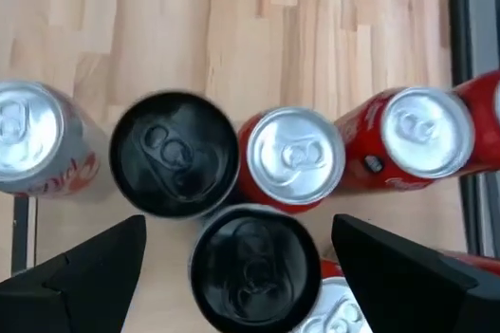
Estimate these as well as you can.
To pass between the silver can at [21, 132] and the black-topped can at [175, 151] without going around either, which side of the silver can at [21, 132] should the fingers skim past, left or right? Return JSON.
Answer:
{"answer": "right"}
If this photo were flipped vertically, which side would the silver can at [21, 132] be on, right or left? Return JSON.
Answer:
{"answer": "left"}
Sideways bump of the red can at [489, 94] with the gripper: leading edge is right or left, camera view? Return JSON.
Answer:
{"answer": "right"}
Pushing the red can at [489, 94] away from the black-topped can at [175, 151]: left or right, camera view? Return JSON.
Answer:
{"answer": "right"}
